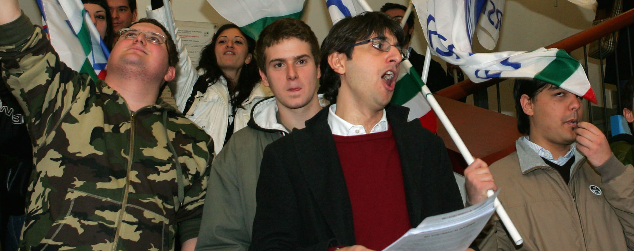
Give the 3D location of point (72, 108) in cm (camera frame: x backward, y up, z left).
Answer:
(-222, 6, 84)

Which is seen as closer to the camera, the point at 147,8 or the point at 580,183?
the point at 580,183

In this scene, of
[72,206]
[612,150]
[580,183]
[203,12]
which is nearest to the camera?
[72,206]

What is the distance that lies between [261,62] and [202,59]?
1380 millimetres

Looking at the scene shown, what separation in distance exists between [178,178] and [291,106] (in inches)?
19.2

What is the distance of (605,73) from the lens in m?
4.71

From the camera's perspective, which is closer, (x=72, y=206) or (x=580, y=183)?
(x=72, y=206)

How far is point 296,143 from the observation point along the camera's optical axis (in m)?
1.90

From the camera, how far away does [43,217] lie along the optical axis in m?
2.05

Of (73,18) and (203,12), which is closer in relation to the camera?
(73,18)

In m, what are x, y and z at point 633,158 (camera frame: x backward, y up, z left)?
(-2.58, -0.14, -1.33)

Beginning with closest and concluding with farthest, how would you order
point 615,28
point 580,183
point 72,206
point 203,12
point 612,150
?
point 72,206 → point 580,183 → point 612,150 → point 615,28 → point 203,12

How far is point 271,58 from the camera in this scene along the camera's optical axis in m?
2.48

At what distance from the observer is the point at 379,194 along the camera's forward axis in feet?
6.09

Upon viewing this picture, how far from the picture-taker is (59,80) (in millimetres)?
2214

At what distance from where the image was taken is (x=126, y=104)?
7.63ft

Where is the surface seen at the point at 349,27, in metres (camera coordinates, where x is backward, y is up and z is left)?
(-2.15, 0.33, -0.11)

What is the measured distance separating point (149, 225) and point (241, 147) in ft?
1.31

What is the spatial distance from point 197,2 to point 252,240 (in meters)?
3.97

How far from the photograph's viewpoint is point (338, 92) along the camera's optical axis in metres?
2.18

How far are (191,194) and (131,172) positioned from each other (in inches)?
9.9

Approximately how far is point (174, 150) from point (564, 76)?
152 centimetres

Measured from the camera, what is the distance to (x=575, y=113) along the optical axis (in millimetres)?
2607
